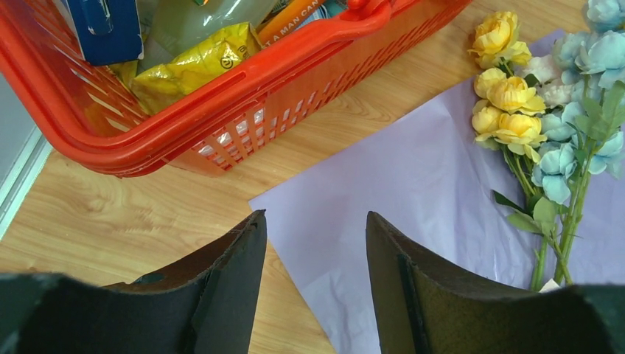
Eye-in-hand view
how far to the lilac paper at [415, 175] from the fingertips
Report lengths in cm. Digits only.
27.3
